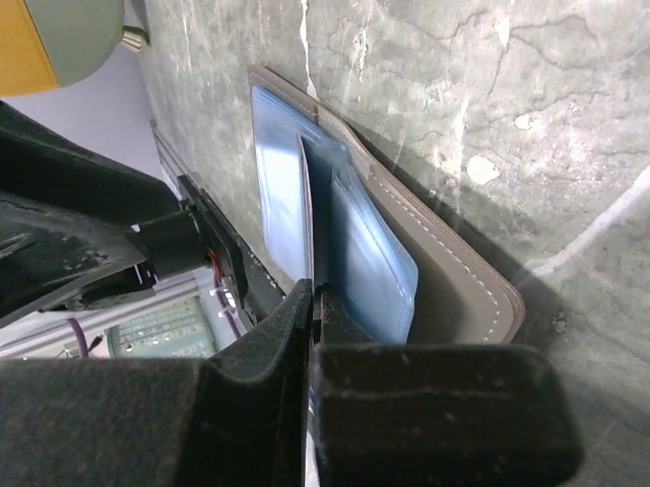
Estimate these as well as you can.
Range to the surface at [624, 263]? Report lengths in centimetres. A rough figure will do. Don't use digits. seven centimetres
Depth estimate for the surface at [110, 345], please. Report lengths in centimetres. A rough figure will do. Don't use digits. seventy-two centimetres
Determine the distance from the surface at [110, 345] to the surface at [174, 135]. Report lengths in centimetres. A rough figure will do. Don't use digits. forty-five centimetres
